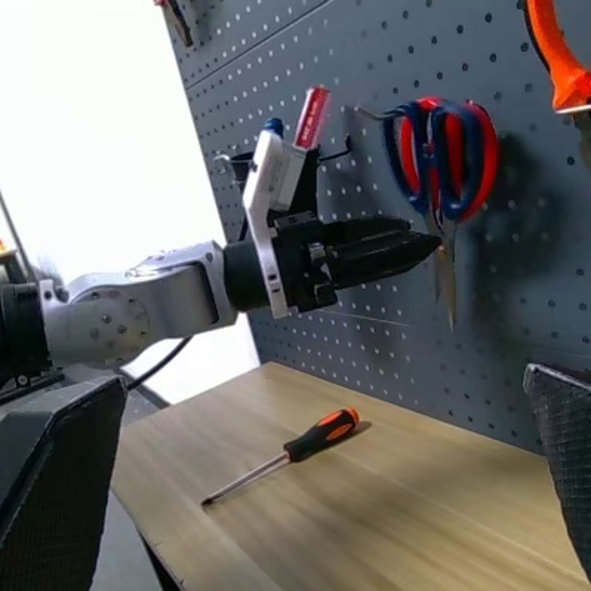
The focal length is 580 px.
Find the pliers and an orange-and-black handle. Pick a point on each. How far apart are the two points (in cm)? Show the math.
Pliers: at (587, 95), depth ≈ 29.8 cm
Orange-and-black handle: at (334, 428), depth ≈ 59.7 cm
Offset across the image ≈ 23.4 cm
Depth offset = 59.7 - 29.8 = 29.9 cm
Straight-line distance = √(offset across the image² + depth offset²) = √(23.4² + 29.9²) = 38.0 cm
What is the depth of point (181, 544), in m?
0.504
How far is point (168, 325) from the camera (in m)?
0.390
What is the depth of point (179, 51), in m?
0.735
